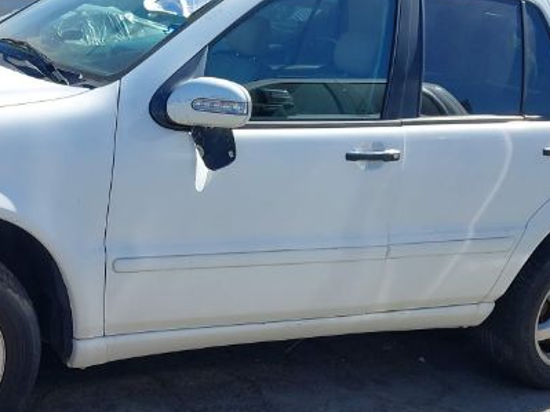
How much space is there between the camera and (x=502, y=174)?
417 cm

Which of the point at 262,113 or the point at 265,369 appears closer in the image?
the point at 262,113

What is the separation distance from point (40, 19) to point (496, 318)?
248 cm

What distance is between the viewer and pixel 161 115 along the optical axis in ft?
10.8

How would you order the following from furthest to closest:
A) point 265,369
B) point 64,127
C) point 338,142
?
point 265,369, point 338,142, point 64,127

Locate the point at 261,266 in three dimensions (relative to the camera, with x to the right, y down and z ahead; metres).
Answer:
(-0.05, 0.23, 3.61)

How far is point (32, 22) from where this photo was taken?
162 inches

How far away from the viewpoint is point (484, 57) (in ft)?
14.0

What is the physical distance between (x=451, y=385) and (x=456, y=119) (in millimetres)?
1334

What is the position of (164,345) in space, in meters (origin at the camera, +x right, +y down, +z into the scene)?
(-0.41, 0.52, 3.54)

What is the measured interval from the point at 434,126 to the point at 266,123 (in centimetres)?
80

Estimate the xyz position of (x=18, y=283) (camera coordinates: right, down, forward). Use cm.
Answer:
(-87, 26, 318)

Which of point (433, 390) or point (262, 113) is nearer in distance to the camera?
point (262, 113)

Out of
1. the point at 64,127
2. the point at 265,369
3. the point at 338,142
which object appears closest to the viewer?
the point at 64,127

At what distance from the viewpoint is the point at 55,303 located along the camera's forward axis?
3.34m

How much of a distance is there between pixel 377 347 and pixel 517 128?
1.38 m

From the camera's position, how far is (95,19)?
3943mm

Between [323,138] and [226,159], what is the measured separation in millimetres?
452

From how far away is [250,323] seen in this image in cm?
371

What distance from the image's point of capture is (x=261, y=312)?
372cm

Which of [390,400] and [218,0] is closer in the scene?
[218,0]

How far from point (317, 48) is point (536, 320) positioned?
168cm

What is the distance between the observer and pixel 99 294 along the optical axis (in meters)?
3.29
